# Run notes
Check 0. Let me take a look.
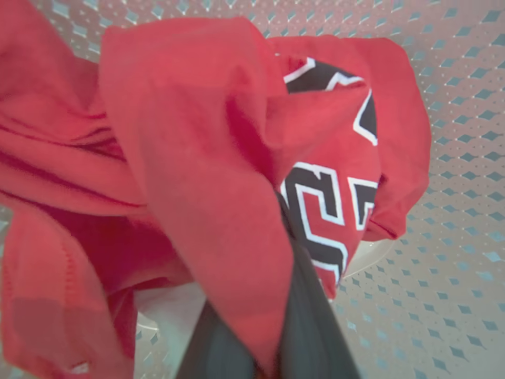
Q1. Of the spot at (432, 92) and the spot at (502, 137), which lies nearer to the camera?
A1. the spot at (502, 137)

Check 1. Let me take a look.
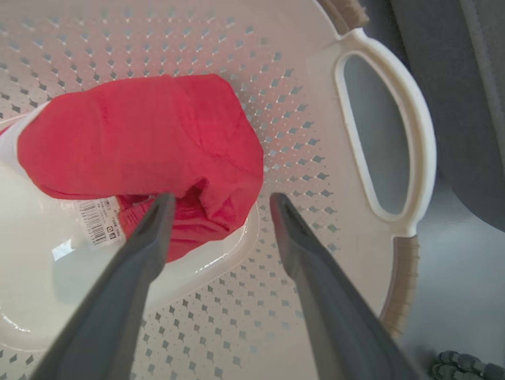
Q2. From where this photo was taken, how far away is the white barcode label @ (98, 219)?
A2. ~0.206 m

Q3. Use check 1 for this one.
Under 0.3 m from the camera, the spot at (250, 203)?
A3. yes

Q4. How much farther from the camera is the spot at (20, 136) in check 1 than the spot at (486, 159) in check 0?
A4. 0.026 m

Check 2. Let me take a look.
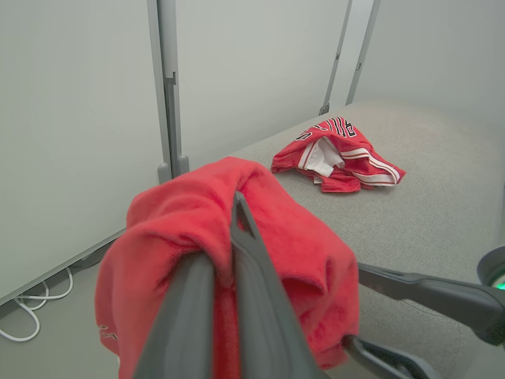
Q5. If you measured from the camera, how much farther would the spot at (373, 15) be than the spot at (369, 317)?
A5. ~0.842 m

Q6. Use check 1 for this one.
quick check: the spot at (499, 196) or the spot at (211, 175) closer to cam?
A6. the spot at (211, 175)

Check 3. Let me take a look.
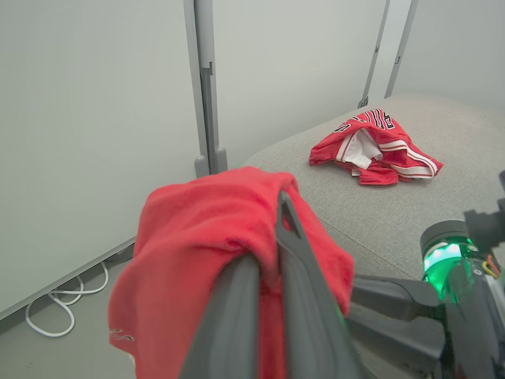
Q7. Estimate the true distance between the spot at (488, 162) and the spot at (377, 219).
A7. ~0.369 m

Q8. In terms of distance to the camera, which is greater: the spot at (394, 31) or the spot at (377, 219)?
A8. the spot at (394, 31)

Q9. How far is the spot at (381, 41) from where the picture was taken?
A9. ~1.239 m

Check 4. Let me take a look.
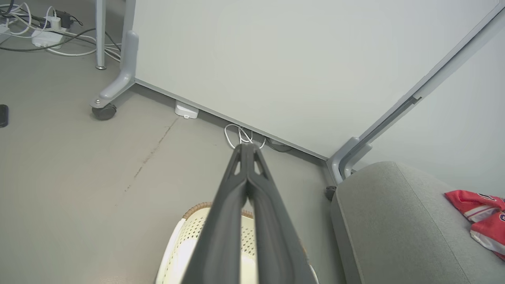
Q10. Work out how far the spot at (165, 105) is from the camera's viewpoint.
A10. ~0.787 m

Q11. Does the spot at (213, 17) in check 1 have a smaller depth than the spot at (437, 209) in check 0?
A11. yes

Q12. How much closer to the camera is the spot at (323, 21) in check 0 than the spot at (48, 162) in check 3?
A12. 0.373 m

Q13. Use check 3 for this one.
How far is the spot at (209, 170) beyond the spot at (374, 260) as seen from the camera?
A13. ~0.479 m

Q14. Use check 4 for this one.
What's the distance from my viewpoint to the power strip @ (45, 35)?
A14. ~0.735 m

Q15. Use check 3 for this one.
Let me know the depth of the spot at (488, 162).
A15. ~0.515 m

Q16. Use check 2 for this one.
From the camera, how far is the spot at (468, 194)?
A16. ~0.532 m

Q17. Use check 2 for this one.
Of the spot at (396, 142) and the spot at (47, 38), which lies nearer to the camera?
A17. the spot at (47, 38)

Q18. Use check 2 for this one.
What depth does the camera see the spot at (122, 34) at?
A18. ~0.521 m

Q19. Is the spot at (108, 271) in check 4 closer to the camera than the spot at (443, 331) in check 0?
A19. no

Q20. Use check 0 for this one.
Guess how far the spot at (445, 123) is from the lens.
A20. ~0.157 m

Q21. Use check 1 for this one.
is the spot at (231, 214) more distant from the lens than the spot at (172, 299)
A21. no

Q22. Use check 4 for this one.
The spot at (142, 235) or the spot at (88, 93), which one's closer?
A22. the spot at (142, 235)

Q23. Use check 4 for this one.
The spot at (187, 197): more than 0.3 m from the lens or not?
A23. yes

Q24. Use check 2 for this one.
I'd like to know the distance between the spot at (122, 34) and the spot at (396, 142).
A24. ~0.708 m

